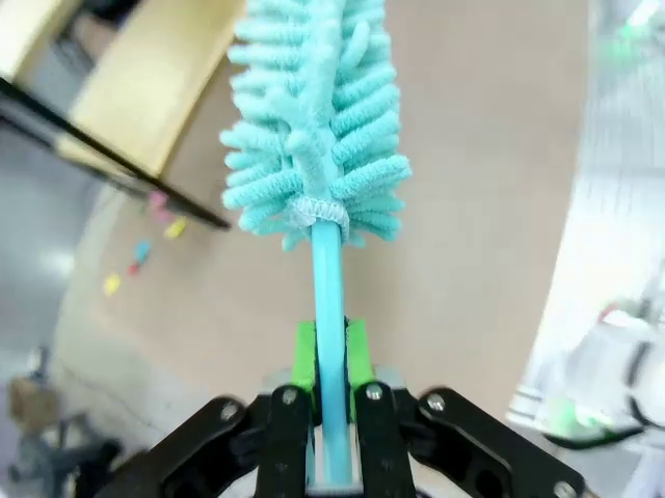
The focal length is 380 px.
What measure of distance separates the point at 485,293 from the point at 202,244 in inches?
14.09

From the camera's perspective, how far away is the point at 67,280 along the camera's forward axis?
1757mm

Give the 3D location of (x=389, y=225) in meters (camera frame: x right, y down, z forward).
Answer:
(0.021, -0.011, 0.143)

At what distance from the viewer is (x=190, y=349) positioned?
0.454 m

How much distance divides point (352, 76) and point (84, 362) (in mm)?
1967

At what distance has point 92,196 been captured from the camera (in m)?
1.740

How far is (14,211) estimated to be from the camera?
1.702 m

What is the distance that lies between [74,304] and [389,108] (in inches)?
79.96

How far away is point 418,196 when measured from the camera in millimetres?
438

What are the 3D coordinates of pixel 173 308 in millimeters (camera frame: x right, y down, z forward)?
(-216, 72, 469)

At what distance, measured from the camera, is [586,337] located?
0.472 meters

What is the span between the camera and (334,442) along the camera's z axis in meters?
0.126

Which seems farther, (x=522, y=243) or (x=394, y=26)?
(x=394, y=26)

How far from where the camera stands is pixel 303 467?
81mm

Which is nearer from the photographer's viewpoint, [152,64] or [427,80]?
[152,64]

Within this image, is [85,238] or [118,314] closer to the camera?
[118,314]

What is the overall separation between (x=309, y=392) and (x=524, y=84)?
506 mm
